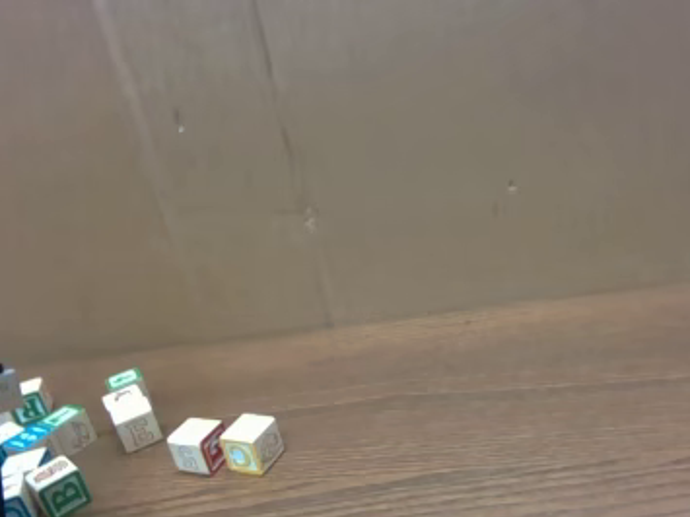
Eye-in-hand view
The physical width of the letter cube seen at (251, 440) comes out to 1.7 in.
